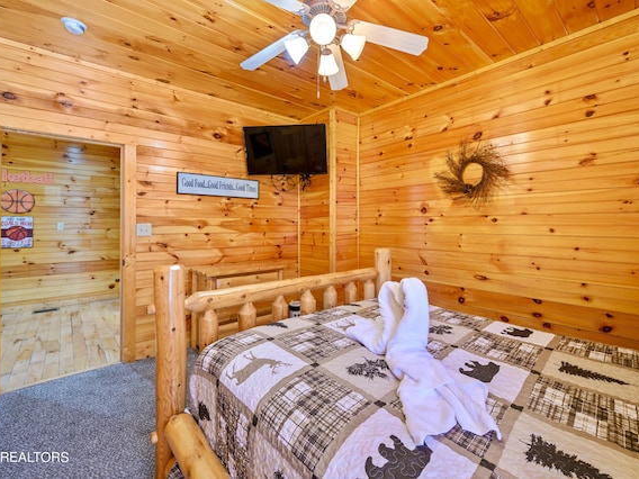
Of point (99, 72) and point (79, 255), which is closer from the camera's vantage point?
point (99, 72)

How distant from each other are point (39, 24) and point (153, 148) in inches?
40.7

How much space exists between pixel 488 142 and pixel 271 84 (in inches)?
78.5

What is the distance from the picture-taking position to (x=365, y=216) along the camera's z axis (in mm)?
3355

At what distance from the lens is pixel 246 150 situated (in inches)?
128

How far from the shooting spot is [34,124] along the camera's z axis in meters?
2.32

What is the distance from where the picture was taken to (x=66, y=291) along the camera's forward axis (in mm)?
4698

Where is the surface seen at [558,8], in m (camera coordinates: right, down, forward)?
(1.43, -1.38, 1.71)

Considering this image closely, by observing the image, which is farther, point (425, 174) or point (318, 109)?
point (318, 109)

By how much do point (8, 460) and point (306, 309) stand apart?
1782mm

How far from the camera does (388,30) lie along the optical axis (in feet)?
4.94

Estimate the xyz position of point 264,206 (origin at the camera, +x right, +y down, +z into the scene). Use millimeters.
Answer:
(-652, -401, 3564)

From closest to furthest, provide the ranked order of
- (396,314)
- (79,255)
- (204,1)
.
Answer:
(396,314), (204,1), (79,255)

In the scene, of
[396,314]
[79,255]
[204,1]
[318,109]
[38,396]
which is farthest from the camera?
[79,255]

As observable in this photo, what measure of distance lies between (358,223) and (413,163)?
93 cm

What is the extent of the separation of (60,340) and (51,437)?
1966 millimetres

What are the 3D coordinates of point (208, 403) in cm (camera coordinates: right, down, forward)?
(-44, 65, 118)

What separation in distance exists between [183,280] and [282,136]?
232 cm

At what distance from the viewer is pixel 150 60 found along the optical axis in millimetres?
2421

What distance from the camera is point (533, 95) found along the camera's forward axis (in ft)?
6.93

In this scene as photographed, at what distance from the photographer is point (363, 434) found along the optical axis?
77 cm

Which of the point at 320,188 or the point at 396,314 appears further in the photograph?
the point at 320,188

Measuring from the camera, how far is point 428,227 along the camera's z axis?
9.00ft
